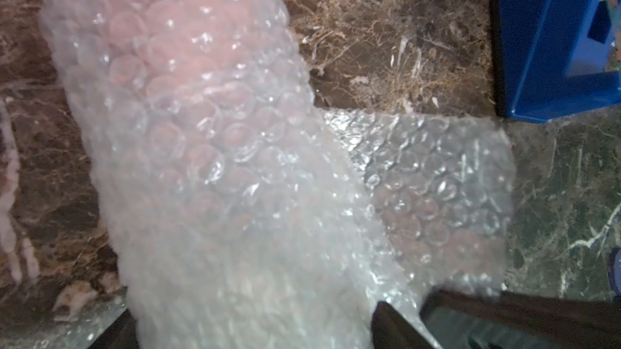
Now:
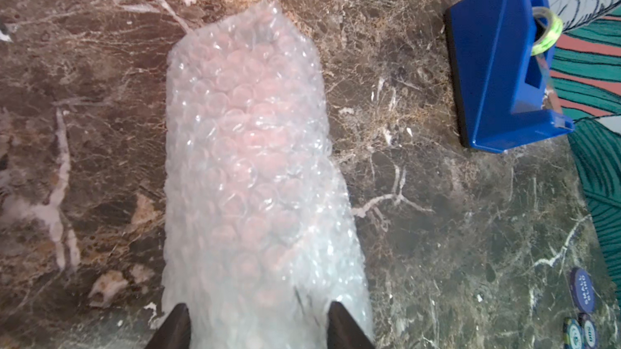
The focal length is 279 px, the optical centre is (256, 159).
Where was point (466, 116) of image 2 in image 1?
[506, 80]
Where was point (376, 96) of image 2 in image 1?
[397, 61]
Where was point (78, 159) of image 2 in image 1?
[28, 156]
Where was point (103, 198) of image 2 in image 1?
[63, 199]
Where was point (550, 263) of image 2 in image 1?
[588, 244]
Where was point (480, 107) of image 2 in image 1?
[525, 69]
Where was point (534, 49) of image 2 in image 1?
out of view
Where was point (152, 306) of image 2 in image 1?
hidden
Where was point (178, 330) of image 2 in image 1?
on the gripper
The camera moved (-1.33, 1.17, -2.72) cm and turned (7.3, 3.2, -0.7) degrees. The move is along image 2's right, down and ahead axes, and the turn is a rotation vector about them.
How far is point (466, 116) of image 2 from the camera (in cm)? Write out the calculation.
Same point in image 1: (506, 80)
Lens distortion: small
Corrected for the turn = (506, 80) rotated by (-7.3, -3.2, 0.7) degrees = (474, 123)
Shift in x = 474 − 466 = 8 px, too small to triangulate
Depth by eye ≈ 27.8 cm
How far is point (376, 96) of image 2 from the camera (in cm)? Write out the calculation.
Same point in image 1: (397, 61)
Lens distortion: small
Corrected for the turn = (397, 61) rotated by (-7.3, -3.2, 0.7) degrees = (374, 103)
Shift in y = 103 − 96 = 7 px, too small to triangulate
Depth by eye ≈ 23.8 cm
